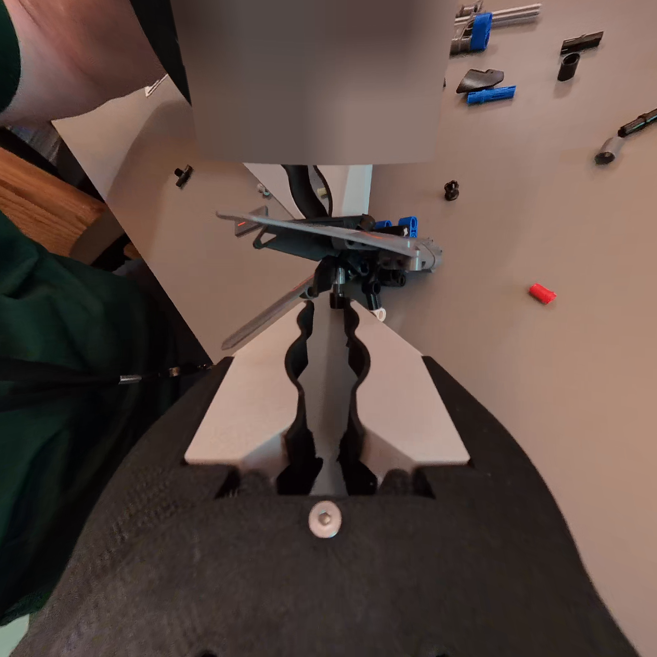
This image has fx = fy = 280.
How far away does the surface at (447, 294) sit from the point where this was shot? Use meters. Digits only.
=> 0.148
How much distance separates the camera from the surface at (84, 502)? Use meters. Digits only.
=> 0.221
Could you check which is nearer to the camera, the surface at (16, 90) or the surface at (564, 489)?
=> surface at (564, 489)
